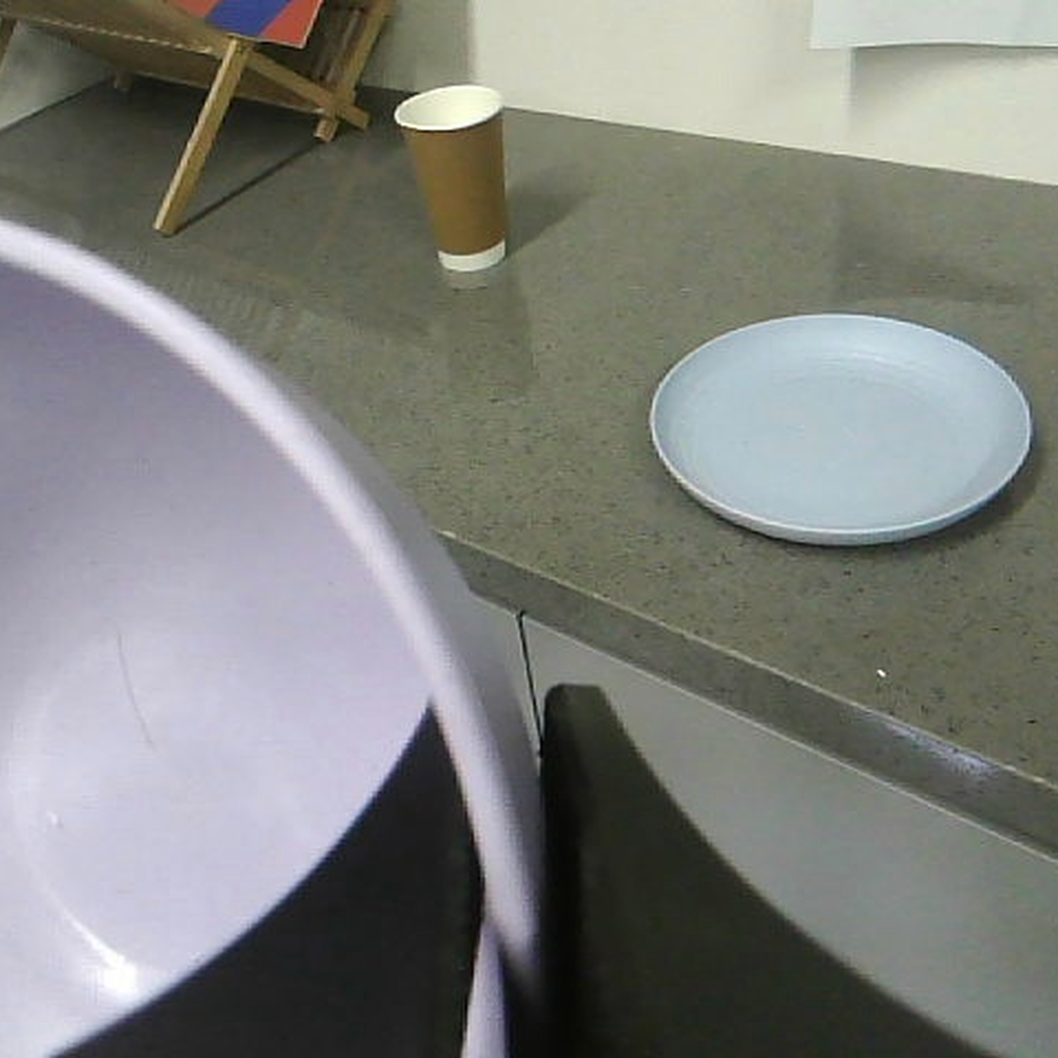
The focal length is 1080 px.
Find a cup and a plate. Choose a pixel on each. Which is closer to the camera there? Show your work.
Cup: pixel (459, 179), depth ≈ 87.9 cm
Plate: pixel (843, 426), depth ≈ 69.9 cm
Depths: 69.9 < 87.9
Answer: plate
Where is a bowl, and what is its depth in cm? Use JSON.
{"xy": [84, 664], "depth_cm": 15.8}
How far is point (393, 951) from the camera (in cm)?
6.8
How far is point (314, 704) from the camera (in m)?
0.148
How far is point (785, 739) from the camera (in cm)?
59.9
